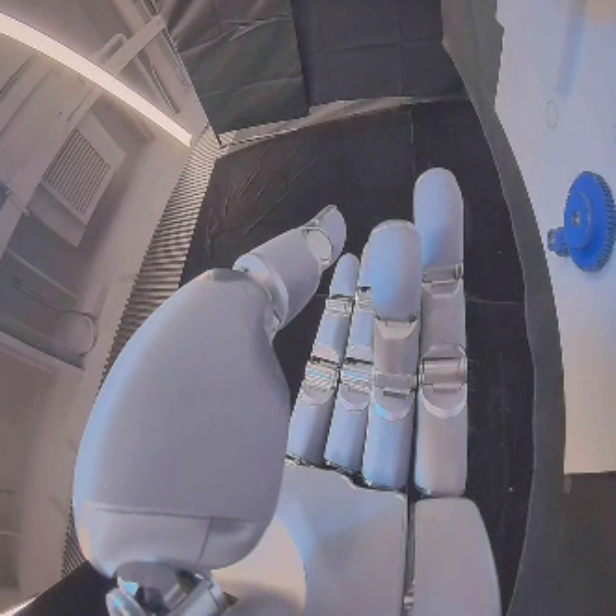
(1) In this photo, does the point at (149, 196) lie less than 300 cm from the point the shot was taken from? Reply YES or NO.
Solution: YES
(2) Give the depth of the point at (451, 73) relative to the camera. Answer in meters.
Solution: ~0.93 m
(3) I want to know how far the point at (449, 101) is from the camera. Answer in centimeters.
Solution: ~104 cm
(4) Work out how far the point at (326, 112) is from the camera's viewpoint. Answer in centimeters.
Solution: ~124 cm
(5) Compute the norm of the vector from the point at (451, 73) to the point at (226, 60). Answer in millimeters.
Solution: ~1092 mm
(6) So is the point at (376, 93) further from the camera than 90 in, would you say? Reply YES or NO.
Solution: NO
